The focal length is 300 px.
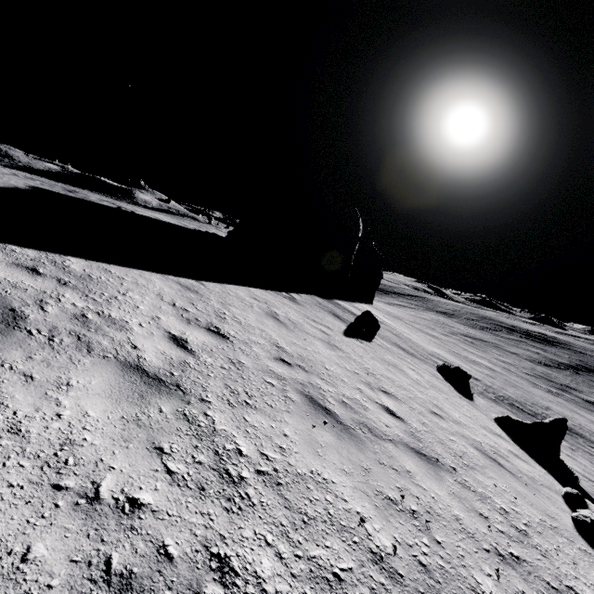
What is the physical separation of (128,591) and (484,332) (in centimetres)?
5672

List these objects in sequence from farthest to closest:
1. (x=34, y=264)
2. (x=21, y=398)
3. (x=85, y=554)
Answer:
(x=34, y=264) > (x=21, y=398) > (x=85, y=554)

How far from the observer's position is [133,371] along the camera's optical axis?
3271 mm

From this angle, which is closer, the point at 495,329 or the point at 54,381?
the point at 54,381

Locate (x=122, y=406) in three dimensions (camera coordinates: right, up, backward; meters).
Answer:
(-1.60, -1.00, -2.74)

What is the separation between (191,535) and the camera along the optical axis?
198cm

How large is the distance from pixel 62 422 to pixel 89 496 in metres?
0.69

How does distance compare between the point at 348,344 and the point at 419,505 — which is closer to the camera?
the point at 419,505

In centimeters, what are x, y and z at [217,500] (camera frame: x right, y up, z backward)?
(-62, -158, -230)

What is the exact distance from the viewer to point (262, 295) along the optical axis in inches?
416

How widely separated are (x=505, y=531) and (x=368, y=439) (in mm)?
1952

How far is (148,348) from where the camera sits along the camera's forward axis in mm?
3861

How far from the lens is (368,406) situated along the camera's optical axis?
5.61 metres

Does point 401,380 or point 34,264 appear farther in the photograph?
point 401,380

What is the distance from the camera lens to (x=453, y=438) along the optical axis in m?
6.14

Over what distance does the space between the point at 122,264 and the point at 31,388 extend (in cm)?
451

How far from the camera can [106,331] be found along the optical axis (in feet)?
12.3

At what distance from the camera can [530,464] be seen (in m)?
7.21

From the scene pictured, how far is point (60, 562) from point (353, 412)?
13.6 feet

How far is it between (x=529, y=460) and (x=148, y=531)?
9.22 metres

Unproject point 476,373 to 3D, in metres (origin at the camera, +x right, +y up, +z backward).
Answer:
(12.33, -5.26, -20.39)

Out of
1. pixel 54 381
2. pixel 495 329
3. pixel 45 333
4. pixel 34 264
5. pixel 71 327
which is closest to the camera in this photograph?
pixel 54 381

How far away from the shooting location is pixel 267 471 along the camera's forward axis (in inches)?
112
